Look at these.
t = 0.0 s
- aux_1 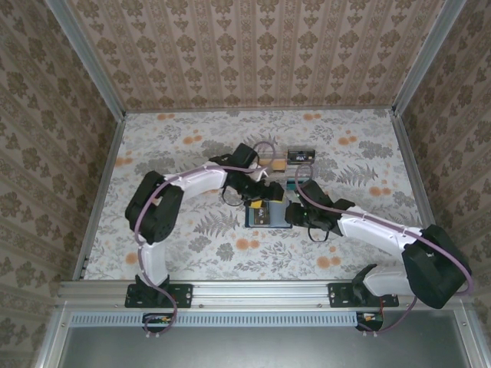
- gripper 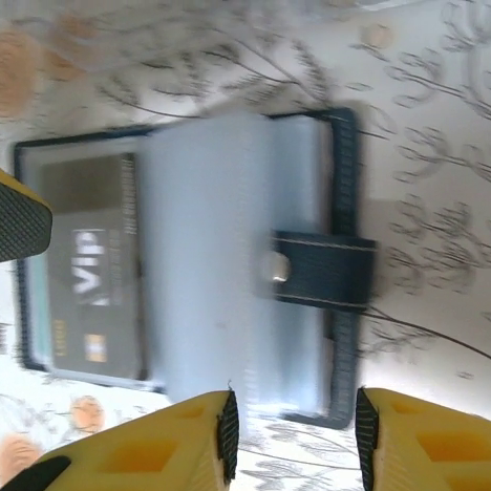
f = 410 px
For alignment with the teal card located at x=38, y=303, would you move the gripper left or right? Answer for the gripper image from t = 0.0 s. That's left.
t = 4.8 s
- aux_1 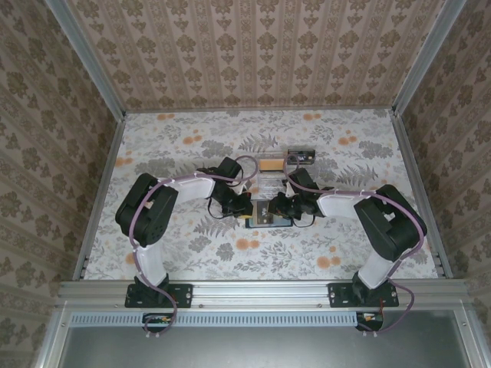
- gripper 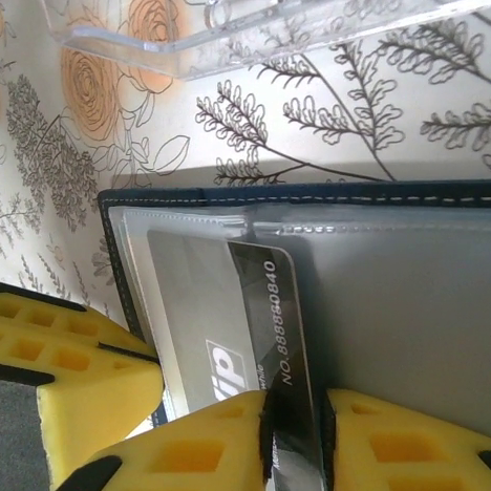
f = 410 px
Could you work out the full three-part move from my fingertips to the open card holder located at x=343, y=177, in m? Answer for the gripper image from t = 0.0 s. Head 0.015 m right, 0.038 m up and 0.058 m forward.
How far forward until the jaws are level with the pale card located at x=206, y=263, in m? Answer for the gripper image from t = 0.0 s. The pale card located at x=206, y=263 is 0.055 m ahead.
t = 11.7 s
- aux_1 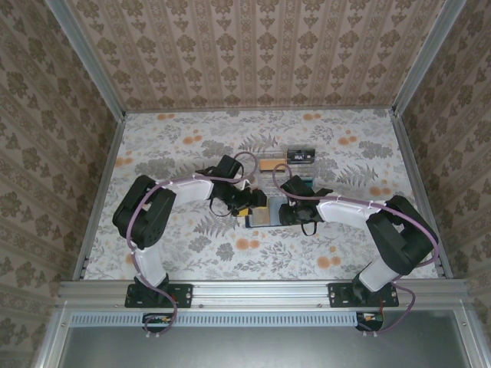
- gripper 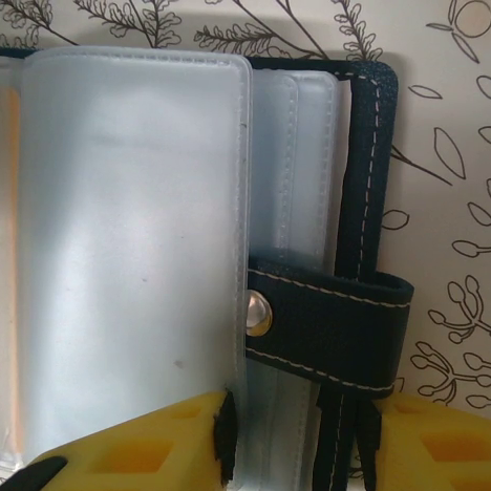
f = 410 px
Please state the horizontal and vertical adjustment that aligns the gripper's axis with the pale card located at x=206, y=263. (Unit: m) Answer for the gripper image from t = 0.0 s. Just 0.030 m left and 0.010 m up.
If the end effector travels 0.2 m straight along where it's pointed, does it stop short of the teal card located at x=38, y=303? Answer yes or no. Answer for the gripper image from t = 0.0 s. No
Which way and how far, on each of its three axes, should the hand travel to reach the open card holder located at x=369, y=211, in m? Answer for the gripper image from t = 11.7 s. Travel 0.014 m right, 0.044 m up and 0.008 m forward.
